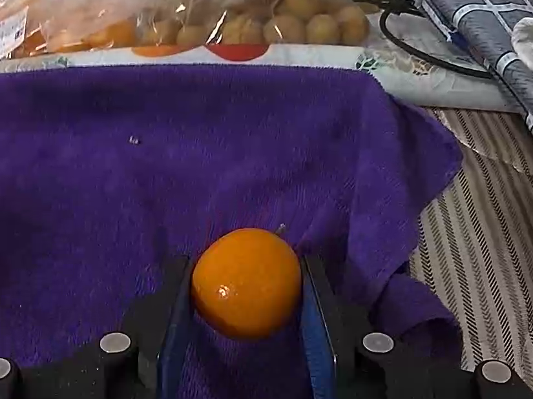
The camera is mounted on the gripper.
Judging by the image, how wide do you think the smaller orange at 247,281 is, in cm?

Maybe 2.9 centimetres.

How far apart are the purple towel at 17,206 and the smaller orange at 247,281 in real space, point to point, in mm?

144 millimetres or so.

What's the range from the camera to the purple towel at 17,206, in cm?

Around 18.1 centimetres.

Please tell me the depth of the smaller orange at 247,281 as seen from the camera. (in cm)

Depth: 10.0 centimetres.

